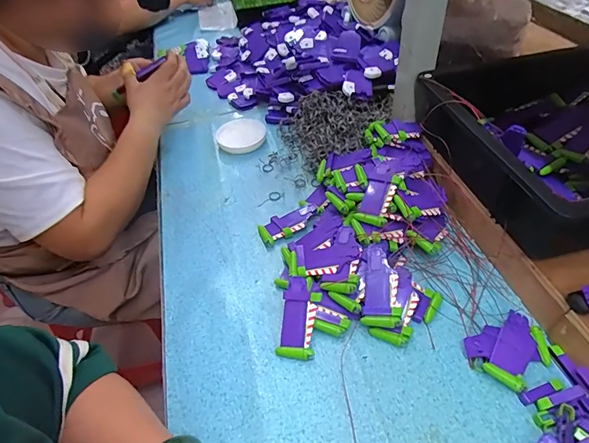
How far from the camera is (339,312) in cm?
47.0

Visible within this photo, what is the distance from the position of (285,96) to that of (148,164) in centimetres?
28.5

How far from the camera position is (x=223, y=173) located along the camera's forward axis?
0.705 meters

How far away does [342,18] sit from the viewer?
90.3cm

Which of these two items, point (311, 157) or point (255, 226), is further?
point (311, 157)

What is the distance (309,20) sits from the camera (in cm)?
90.5

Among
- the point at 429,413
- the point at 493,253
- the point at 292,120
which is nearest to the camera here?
the point at 429,413

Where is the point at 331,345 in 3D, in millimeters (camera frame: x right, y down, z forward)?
(42, 140, 454)

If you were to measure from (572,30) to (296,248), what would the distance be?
808 mm

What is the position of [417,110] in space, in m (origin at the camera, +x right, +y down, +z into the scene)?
(0.189, -0.169, 0.615)

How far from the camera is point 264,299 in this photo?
0.507 m

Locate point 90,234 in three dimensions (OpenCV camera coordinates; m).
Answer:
(-0.318, 0.020, 0.629)

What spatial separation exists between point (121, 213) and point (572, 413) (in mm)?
631

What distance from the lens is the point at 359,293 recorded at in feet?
1.541

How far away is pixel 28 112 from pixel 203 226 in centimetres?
28.6

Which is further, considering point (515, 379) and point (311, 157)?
point (311, 157)

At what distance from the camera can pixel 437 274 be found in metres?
0.503

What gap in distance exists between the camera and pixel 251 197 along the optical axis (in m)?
0.653

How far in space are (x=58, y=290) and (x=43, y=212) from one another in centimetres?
23.7

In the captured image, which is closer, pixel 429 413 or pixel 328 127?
pixel 429 413

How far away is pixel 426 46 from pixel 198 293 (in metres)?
0.454

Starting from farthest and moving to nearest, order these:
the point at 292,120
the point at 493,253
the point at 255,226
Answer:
the point at 292,120
the point at 255,226
the point at 493,253

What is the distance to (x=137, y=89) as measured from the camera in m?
0.680
